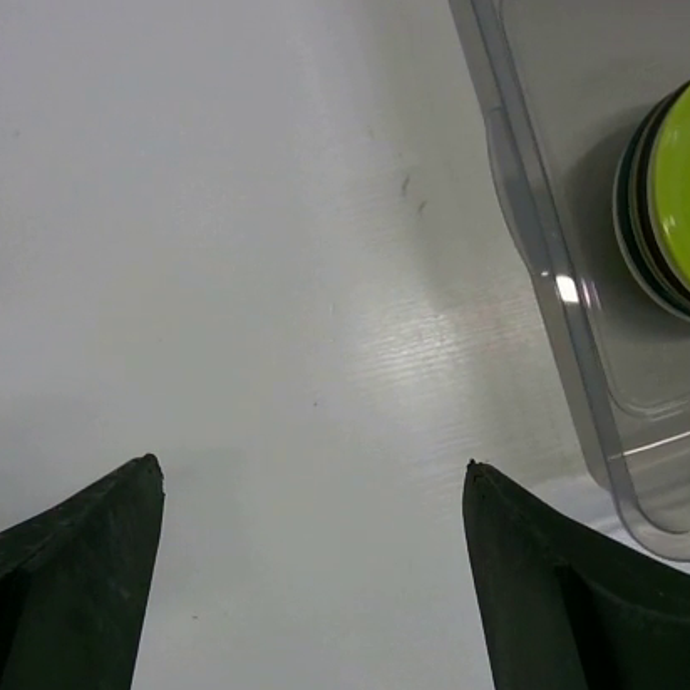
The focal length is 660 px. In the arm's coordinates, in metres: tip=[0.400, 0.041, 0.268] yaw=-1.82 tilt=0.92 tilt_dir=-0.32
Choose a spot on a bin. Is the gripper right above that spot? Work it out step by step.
Bin: pixel (590, 396)
Spot straight below the gripper: (295, 446)
Gap right in the picture ≈ 0.192 m
Gap up in the picture ≈ 0.031 m
Picture right, in the arm's axes = (cos(yaw), sin(yaw)) = (cos(-1.82), sin(-1.82)) = (-0.247, -0.969)
Picture up, in the arm's axes = (-sin(yaw), cos(yaw)) = (0.969, -0.247)
Move = gap right · picture right + gap up · picture up = 0.192 · (-0.247, -0.969) + 0.031 · (0.969, -0.247) = (-0.017, -0.194) m
Goal = tip + move = (0.400, 0.041) + (-0.017, -0.194) = (0.383, -0.153) m
Distance to move = √((-0.017)² + (-0.194)²) = 0.195 m
Lined up (within 0.02 m)? 0.195 ≥ 0.02, so no
